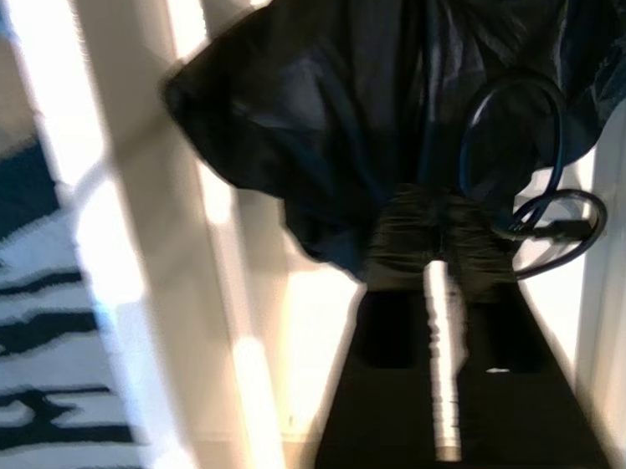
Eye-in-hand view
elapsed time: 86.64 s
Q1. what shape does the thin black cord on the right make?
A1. rounded loops

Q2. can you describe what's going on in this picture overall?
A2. a dark gripper reaches into a pale, brightly lit space toward a crumpled, slightly shiny black item with a thin cord. off to the left, past a pale edge, there's a dark and light patterned surface. parts of the picture are blurry and washed out by the light.

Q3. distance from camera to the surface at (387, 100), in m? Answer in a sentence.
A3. Measured from the camera, the surface at (387, 100) is 0.188 m away.

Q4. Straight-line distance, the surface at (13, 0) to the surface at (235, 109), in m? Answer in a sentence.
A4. The actual distance between the surface at (13, 0) and the surface at (235, 109) is close to 0.068 m.

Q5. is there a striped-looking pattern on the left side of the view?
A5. yes, dark and light

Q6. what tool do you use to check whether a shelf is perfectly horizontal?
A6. a spirit level

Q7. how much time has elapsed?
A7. 86.64 s

